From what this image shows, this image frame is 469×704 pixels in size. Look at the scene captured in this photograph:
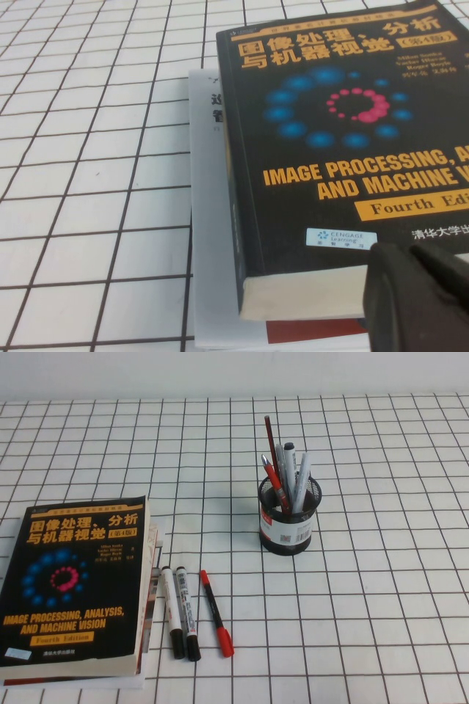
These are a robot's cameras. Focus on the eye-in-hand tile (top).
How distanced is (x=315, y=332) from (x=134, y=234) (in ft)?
0.476

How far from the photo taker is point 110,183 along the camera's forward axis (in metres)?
0.354

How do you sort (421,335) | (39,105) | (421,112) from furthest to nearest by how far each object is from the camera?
(39,105), (421,112), (421,335)

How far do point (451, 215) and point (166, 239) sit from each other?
178 mm

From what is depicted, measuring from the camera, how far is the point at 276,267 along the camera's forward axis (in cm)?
18.9

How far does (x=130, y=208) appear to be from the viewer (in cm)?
33.1

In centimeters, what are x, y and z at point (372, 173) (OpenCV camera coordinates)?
(6.9, -0.4, 22.7)

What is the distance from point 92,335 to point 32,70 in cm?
36.5

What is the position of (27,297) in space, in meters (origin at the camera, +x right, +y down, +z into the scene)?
(-0.131, 0.074, 0.282)

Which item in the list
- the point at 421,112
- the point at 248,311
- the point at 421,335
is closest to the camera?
the point at 421,335

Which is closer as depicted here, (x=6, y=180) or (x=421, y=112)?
(x=421, y=112)

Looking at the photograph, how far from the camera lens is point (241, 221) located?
212 millimetres

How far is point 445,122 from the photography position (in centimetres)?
25.3

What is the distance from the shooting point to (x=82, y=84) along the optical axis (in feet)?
1.560

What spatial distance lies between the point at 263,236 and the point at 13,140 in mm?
305

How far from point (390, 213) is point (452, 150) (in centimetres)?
5.9

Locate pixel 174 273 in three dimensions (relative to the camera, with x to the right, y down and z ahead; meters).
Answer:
(-0.039, 0.059, 0.281)

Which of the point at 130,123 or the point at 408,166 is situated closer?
the point at 408,166

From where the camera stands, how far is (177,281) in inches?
10.89

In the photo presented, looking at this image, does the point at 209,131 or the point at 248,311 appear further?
the point at 209,131

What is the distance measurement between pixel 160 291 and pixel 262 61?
178 millimetres

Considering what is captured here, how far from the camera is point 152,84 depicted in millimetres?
459

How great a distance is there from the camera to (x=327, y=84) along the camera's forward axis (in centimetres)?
29.7
